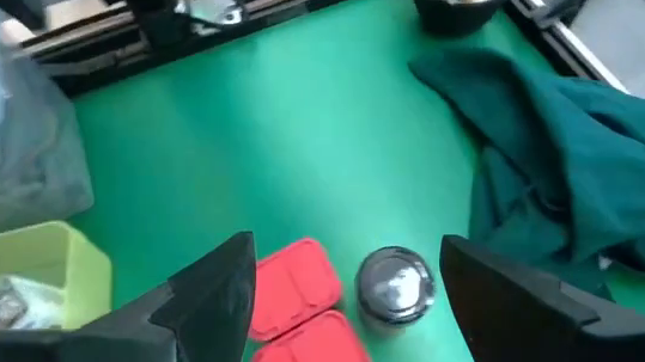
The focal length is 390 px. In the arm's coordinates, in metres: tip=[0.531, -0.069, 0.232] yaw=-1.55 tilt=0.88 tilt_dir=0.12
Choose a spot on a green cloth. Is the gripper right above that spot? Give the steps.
Green cloth: pixel (582, 190)
Spot straight below the gripper: (364, 346)
Error right in the picture: about 0.161 m
Error up in the picture: about 0.092 m
Picture right, in the arm's axes = (cos(yaw), sin(yaw)) = (cos(-1.55), sin(-1.55)) = (0.021, -1.000)
Picture up, in the arm's axes = (-sin(yaw), cos(yaw)) = (1.000, 0.021)
Move = error right * picture right + error up * picture up = 0.161 * (0.021, -1.000) + 0.092 * (1.000, 0.021) = (0.095, -0.159) m
Target = tip + move = (0.531, -0.069) + (0.095, -0.159) = (0.626, -0.228) m
Distance to move = sqrt(0.095^2 + (-0.159)^2) = 0.185 m
Lined up (within 0.02 m)? 0.185 >= 0.02, so no
